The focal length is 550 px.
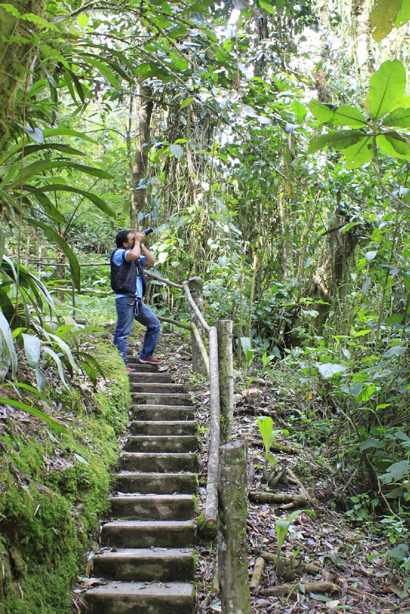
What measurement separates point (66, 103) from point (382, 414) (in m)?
8.05

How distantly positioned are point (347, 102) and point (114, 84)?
597cm

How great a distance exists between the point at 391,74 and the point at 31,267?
2737 millimetres

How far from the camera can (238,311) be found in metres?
6.75

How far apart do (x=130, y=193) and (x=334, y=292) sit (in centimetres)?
358

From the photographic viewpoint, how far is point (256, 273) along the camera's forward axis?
729 centimetres

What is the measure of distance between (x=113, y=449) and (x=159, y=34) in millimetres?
2690

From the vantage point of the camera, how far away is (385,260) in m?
4.08

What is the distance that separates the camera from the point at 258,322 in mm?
7123

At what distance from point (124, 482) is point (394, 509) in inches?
75.6

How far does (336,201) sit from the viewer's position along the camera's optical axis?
6333mm

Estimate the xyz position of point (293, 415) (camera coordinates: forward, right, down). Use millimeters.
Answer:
(4993, 819, 1012)

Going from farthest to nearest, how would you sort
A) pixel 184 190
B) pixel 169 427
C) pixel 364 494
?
pixel 184 190, pixel 169 427, pixel 364 494

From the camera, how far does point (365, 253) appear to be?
166 inches

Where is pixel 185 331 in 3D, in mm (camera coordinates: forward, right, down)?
(7490, -271, 345)

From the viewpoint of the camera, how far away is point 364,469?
3.95 m

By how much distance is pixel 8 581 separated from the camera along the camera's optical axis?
211cm

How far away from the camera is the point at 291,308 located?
709 centimetres

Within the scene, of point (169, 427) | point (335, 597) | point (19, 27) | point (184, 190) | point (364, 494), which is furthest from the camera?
point (184, 190)

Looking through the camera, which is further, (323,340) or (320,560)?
(323,340)

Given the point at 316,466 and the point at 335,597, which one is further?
the point at 316,466

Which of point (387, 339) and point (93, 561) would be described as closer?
point (93, 561)

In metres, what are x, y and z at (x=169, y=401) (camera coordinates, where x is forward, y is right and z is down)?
(5.21, -0.34, 0.92)
